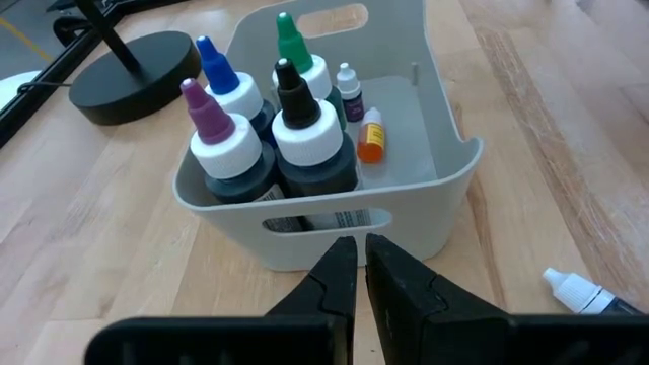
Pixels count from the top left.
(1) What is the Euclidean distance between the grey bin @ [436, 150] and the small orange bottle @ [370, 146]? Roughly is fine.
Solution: 4cm
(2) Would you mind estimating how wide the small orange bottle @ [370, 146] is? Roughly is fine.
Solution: 2cm
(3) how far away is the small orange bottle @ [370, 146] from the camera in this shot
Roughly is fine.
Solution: 23cm
